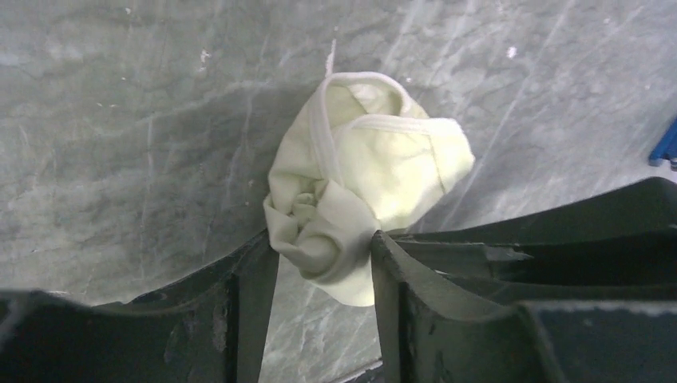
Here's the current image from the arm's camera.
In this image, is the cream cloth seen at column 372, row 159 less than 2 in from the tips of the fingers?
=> yes
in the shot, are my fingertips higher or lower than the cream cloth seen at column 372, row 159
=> lower
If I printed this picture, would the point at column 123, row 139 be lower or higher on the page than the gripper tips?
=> higher
